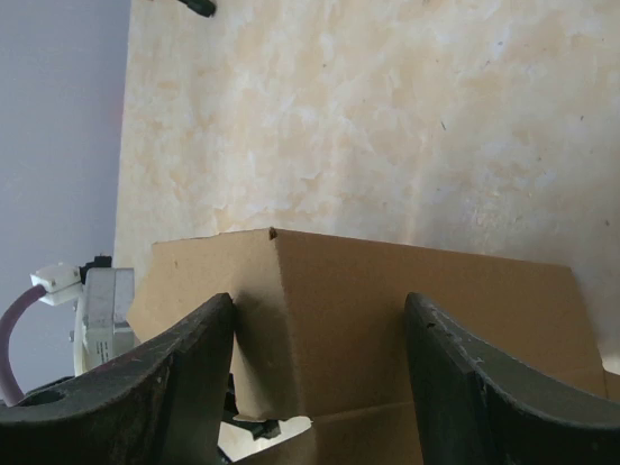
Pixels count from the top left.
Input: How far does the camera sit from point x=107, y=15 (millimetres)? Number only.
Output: 737
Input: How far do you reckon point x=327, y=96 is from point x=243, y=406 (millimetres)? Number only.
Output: 293
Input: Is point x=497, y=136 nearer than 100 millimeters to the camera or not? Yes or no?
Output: no
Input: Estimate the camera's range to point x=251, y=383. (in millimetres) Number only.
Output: 136
